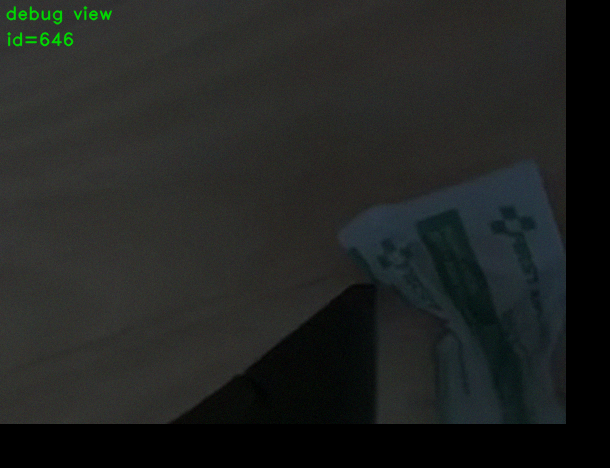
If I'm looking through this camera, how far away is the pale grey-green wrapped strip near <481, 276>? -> 10.0 cm
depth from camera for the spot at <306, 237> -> 10.8 cm
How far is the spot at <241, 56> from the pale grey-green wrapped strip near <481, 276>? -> 4.6 cm
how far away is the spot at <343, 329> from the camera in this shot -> 8.9 cm
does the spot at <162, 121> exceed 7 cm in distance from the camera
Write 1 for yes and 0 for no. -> 1
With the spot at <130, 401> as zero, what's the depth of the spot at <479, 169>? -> -3.2 cm
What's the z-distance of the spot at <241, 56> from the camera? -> 9.8 cm
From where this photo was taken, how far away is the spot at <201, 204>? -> 11.0 cm
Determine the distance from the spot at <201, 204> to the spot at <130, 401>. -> 4.2 cm
